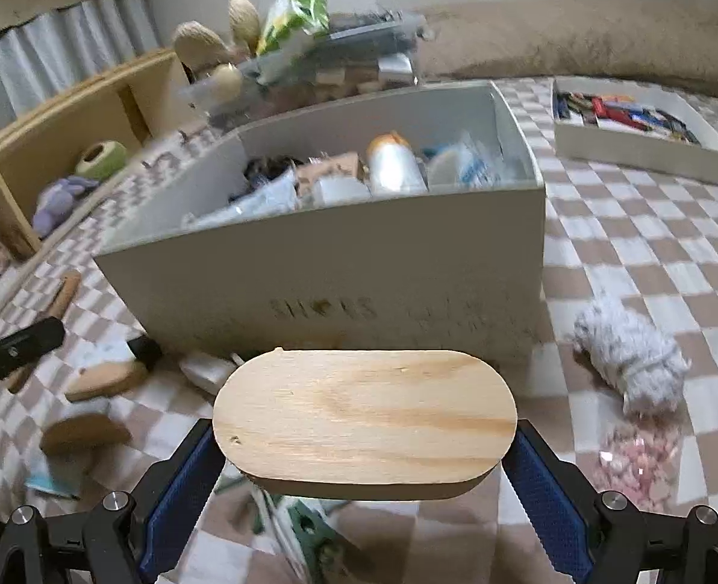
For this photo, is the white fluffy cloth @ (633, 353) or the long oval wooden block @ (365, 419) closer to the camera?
the long oval wooden block

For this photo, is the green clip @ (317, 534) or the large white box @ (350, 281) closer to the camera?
the green clip

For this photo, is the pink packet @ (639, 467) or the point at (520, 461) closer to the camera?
the point at (520, 461)

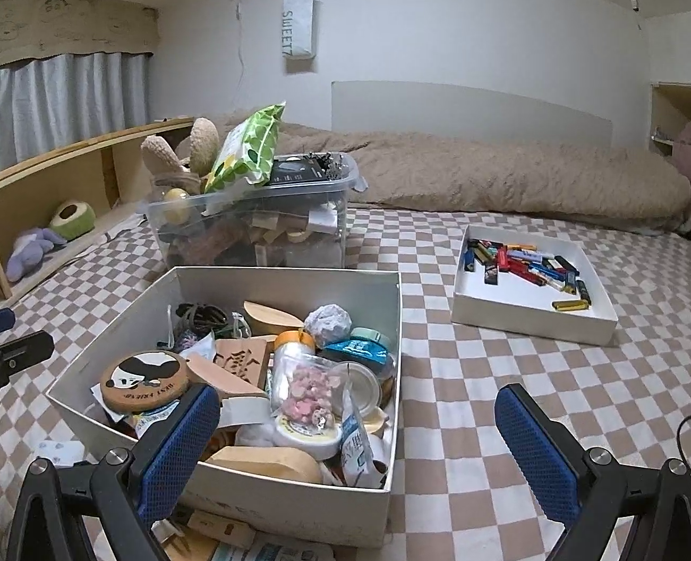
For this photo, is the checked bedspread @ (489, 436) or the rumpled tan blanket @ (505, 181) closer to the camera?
the checked bedspread

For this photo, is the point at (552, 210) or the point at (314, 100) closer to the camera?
the point at (552, 210)

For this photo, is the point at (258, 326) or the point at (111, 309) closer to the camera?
the point at (258, 326)

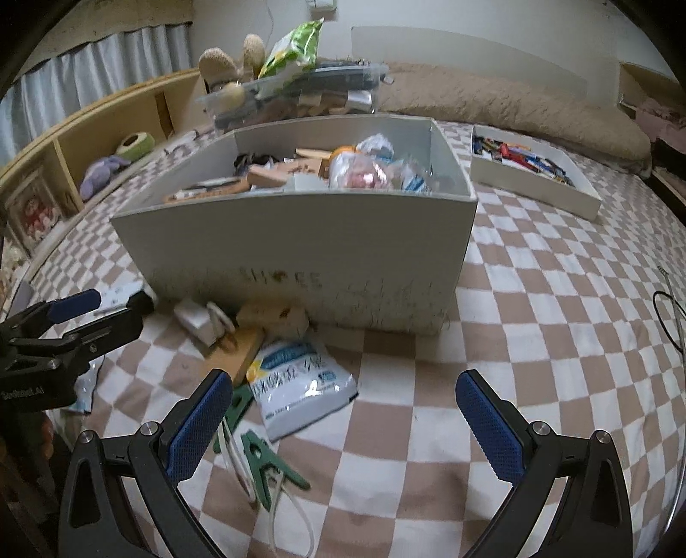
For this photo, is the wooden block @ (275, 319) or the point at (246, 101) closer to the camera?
the wooden block @ (275, 319)

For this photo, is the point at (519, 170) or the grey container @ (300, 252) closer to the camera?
the grey container @ (300, 252)

